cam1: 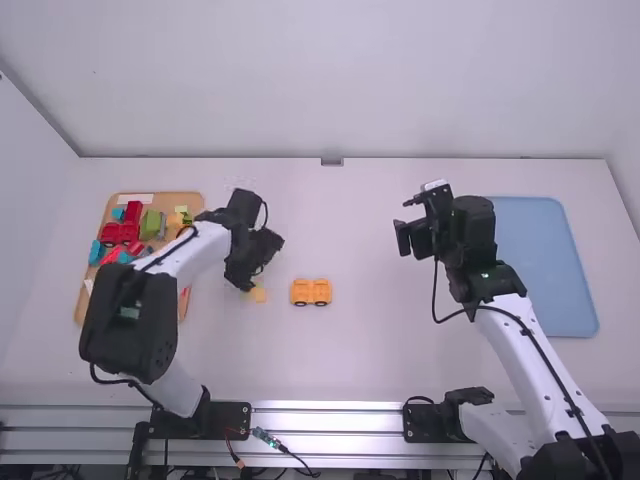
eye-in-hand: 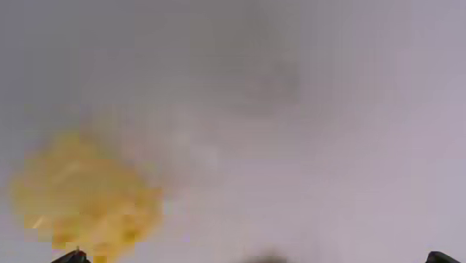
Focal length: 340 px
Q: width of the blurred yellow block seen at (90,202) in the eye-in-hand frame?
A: roughly 52 mm
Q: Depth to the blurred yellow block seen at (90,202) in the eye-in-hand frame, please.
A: roughly 122 mm
